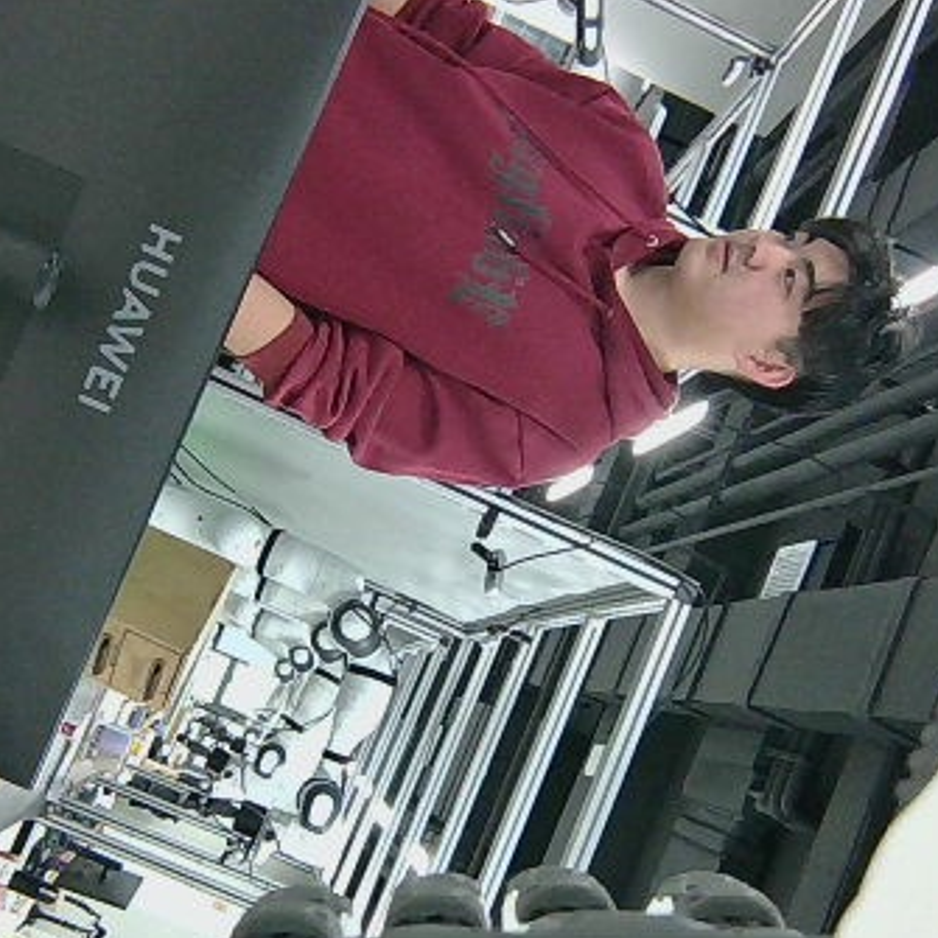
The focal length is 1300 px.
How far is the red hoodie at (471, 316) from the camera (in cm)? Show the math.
Actual size: about 49.1 cm
Opposite edges: (405, 471), (576, 75)
Size in pixels = sqrt((576 - 405)^2 + (471 - 75)^2) = 431 px
Depth = focal length * actual size / size in pixels = 1300 * 49.1 / 431 = 148.1 cm
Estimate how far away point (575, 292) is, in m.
1.468
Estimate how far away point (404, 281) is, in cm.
139.9
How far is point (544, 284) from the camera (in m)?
1.447
